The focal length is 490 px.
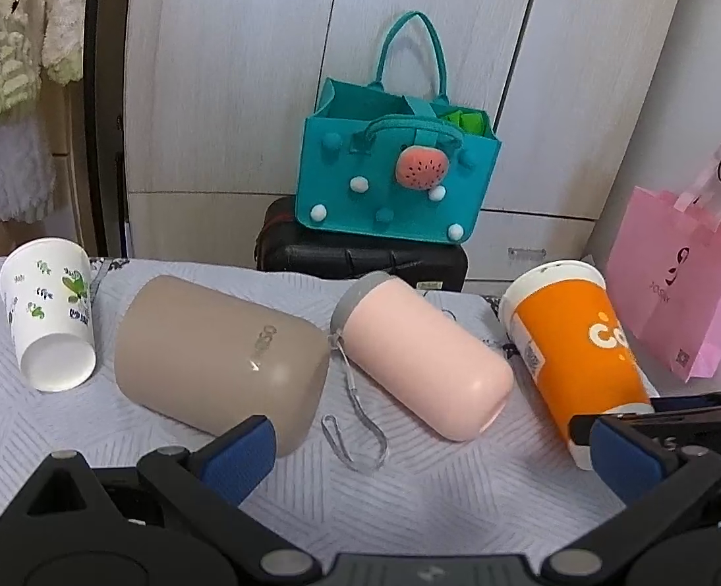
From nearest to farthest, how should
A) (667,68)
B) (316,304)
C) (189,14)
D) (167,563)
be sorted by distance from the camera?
(167,563), (316,304), (189,14), (667,68)

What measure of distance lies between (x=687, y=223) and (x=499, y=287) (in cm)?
51.3

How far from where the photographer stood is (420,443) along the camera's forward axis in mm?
288

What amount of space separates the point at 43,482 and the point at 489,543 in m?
0.23

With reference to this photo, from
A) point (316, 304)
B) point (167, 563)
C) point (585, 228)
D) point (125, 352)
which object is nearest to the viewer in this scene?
point (167, 563)

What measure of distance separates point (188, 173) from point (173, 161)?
38mm

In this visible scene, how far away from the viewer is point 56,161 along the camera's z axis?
0.87 metres

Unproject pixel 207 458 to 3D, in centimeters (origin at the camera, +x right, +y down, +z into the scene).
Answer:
(-3.7, 3.8, 10.7)

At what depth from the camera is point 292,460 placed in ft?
0.87

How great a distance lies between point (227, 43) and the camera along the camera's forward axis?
73.5 centimetres

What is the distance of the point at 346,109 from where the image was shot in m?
0.78

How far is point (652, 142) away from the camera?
3.005 feet

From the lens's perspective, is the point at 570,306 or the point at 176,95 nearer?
the point at 570,306

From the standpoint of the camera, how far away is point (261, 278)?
396mm

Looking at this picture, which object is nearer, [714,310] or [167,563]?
[167,563]

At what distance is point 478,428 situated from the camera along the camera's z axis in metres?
0.28

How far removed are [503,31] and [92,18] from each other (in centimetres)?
68.8

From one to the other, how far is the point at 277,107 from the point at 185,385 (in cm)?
69.7

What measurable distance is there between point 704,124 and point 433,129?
58.7 cm

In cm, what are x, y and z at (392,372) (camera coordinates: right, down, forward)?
(1.9, 4.8, 29.4)

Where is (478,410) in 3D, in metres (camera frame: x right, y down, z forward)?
(0.066, 0.068, 0.270)

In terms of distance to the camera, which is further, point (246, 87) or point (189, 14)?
point (246, 87)

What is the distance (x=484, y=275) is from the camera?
113.5 cm
